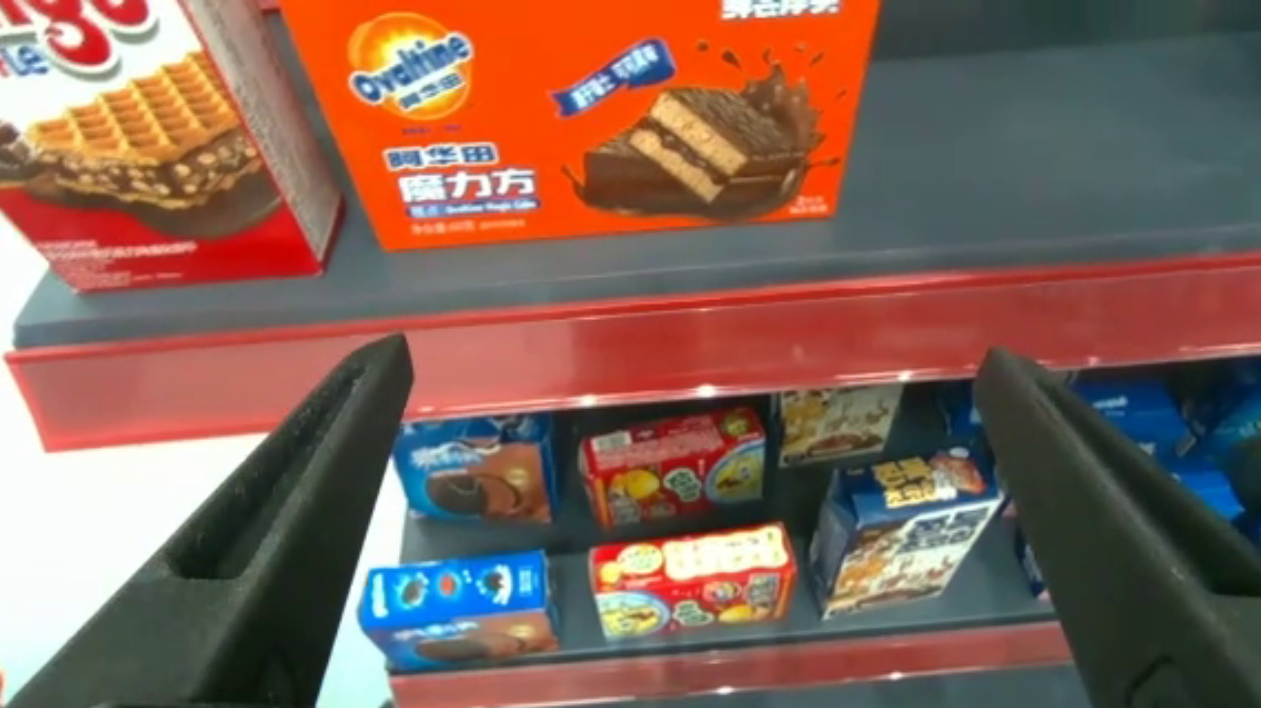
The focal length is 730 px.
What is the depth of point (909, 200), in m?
0.29
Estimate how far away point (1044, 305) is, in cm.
26.6
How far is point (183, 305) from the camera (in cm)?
27.6
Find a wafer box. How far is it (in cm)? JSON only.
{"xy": [136, 134], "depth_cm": 23.3}
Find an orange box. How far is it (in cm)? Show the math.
Location: (589, 112)
Endpoints: (329, 125), (851, 125)
Span in the image = 851 - 329 = 522 px
Actual span ≈ 17.8 cm
Depth = focal length · actual span / span in the image = 730 · 17.8 / 522 = 24.9 cm
